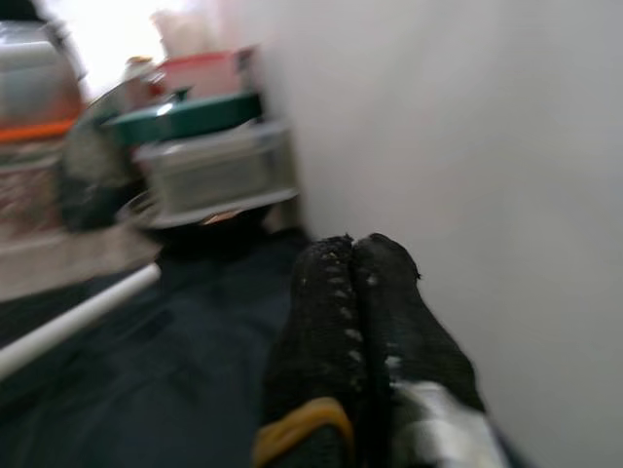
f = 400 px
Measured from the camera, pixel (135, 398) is 48 cm away.
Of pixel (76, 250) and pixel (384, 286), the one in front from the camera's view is pixel (384, 286).
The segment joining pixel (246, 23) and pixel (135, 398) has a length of 82 cm.
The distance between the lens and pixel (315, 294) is 7 cm.
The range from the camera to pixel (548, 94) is 24 cm.
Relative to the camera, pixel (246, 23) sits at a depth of 92 cm.
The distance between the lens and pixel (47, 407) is 49 cm.
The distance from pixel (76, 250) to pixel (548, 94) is 114 cm.
